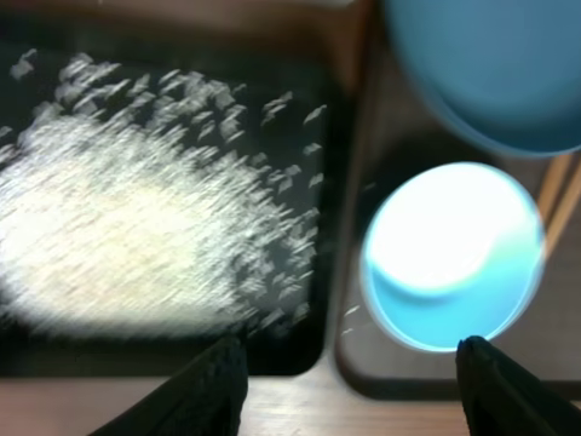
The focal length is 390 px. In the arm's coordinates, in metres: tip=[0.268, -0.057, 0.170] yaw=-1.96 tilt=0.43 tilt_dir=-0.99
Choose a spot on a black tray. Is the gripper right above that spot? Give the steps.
Black tray: pixel (3, 351)
Where the gripper would land: (281, 240)
Gap right in the image ≈ -0.161 m
Gap up in the image ≈ -0.061 m
Image right, in the arm's axes = (cos(yaw), sin(yaw)) = (cos(-1.96), sin(-1.96)) = (-0.379, -0.925)
Image up, in the arm's axes = (-sin(yaw), cos(yaw)) = (0.925, -0.379)
Move = gap right × image right + gap up × image up = -0.161 × (-0.379, -0.925) + (-0.061) × (0.925, -0.379) = (0.005, 0.172) m
Target = tip + move = (0.268, -0.057) + (0.005, 0.172) = (0.273, 0.115) m
Length of the move = √(0.005² + 0.172²) = 0.172 m
Lined up (within 0.02 m)? 0.172 ≥ 0.02, so no
